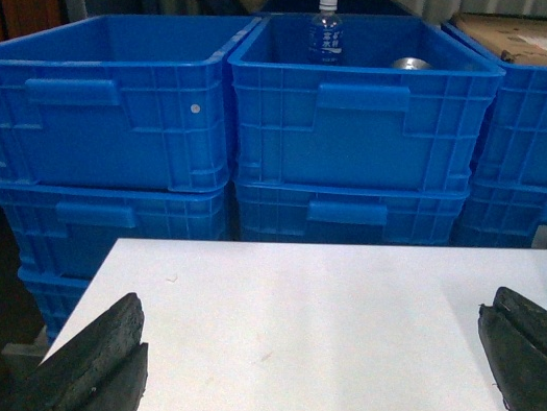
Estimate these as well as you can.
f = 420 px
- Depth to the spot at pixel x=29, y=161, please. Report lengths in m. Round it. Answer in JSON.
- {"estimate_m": 0.53}
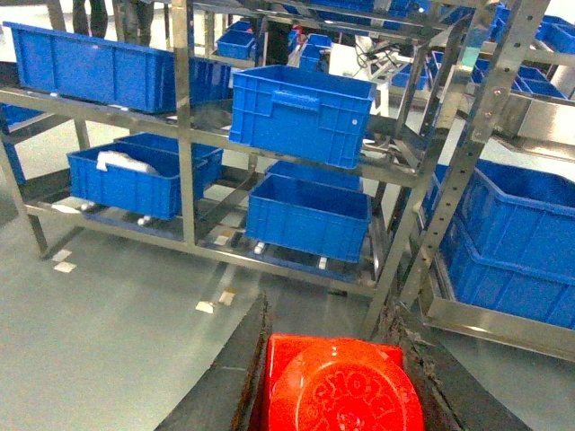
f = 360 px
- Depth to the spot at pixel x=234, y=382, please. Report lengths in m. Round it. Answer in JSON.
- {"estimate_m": 0.07}
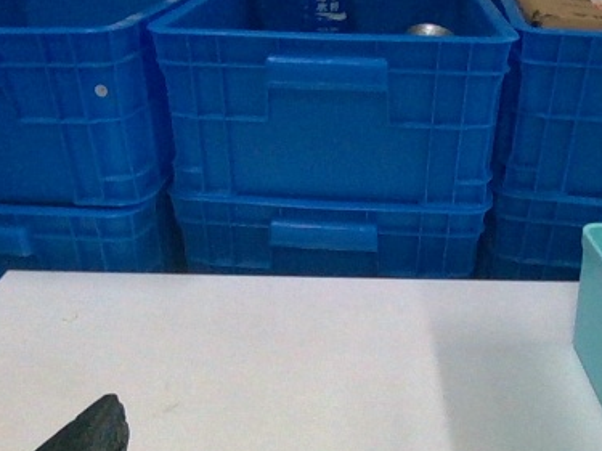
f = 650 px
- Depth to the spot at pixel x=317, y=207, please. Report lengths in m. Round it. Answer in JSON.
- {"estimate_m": 0.62}
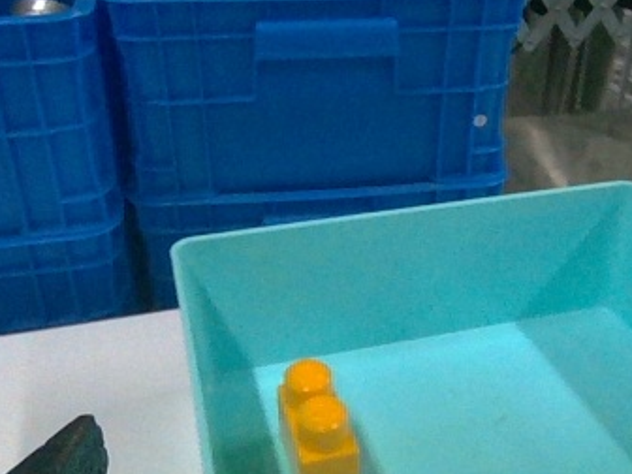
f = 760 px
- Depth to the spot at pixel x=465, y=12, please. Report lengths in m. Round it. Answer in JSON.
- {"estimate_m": 0.57}
